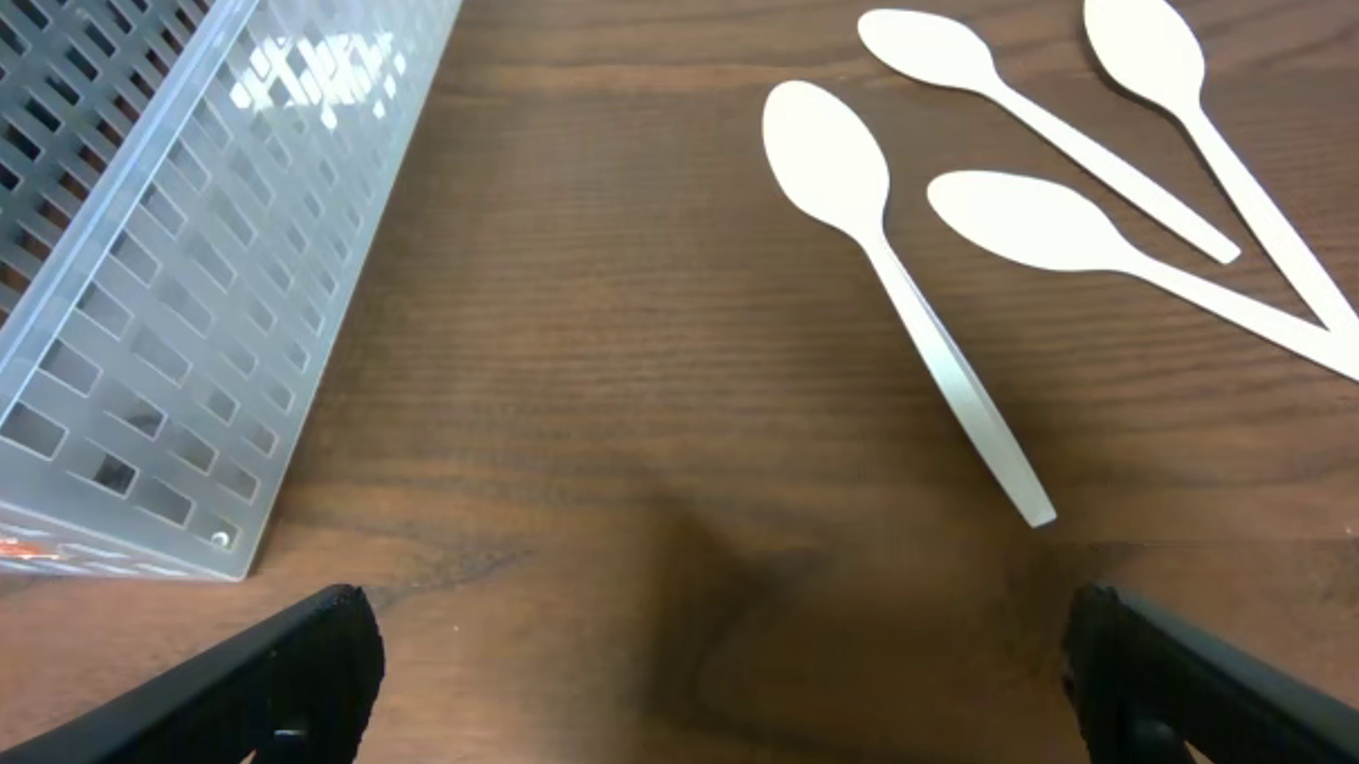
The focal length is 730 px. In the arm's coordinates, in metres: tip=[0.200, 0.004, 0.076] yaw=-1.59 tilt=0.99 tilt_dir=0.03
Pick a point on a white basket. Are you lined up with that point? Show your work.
White basket: at (212, 95)
Where the gripper would land, going straight down: (733, 726)
Gap right in the picture ≈ -0.124 m
Gap up in the picture ≈ 0.130 m
Picture right, in the arm's axes = (cos(yaw), sin(yaw)) = (cos(-1.59), sin(-1.59)) = (-0.019, -1.000)
Picture up, in the arm's axes = (-sin(yaw), cos(yaw)) = (1.000, -0.019)
Move = gap right × picture right + gap up × picture up = -0.124 × (-0.019, -1.000) + 0.130 × (1.000, -0.019) = (0.132, 0.122) m
Goal = tip + move = (0.200, 0.004) + (0.132, 0.122) = (0.332, 0.126) m
Distance to move = √(0.132² + 0.122²) = 0.180 m
Lined up (within 0.02 m)? 0.180 ≥ 0.02, so no
